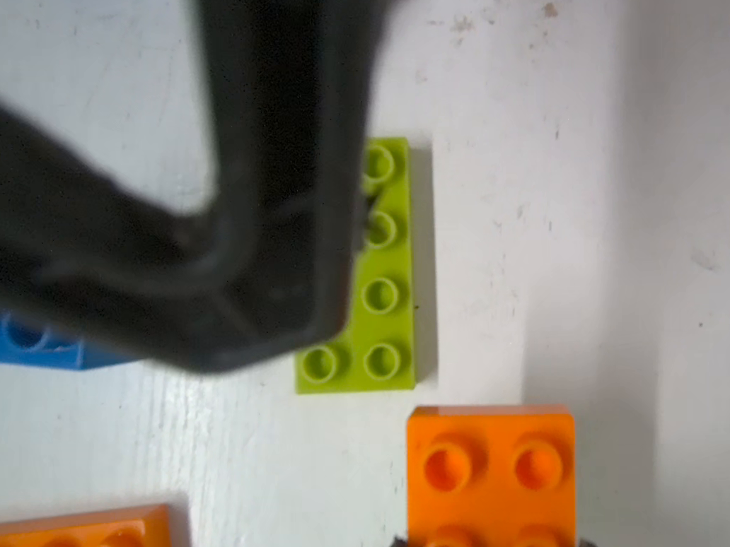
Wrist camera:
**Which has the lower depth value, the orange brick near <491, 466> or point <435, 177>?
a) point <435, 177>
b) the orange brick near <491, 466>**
b

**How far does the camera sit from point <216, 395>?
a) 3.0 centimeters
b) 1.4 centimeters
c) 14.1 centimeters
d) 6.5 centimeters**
c

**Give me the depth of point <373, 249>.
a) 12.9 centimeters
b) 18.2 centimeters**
a

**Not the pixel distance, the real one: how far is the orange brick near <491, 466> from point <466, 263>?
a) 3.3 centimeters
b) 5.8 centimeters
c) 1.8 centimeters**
b

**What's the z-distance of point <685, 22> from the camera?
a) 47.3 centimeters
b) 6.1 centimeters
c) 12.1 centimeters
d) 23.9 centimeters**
c

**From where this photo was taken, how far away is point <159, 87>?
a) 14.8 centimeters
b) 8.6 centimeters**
a

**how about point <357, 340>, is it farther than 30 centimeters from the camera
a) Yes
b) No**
b

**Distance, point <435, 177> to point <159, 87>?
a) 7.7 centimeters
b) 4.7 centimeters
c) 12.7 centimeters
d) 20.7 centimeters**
a

